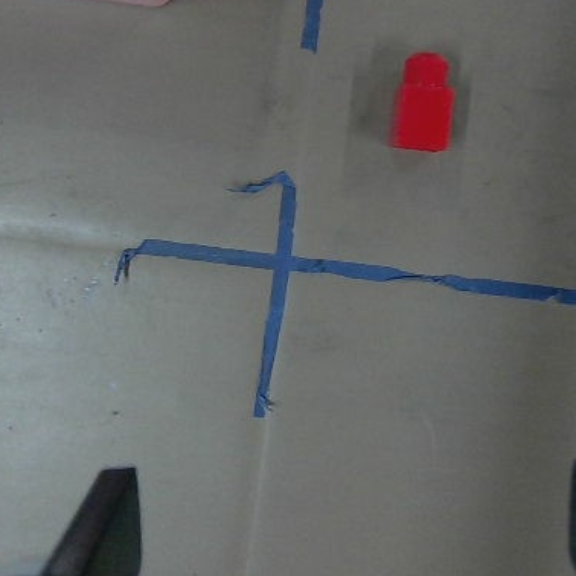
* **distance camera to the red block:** 418 mm.
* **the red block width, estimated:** 33 mm.
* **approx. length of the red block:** 60 mm.
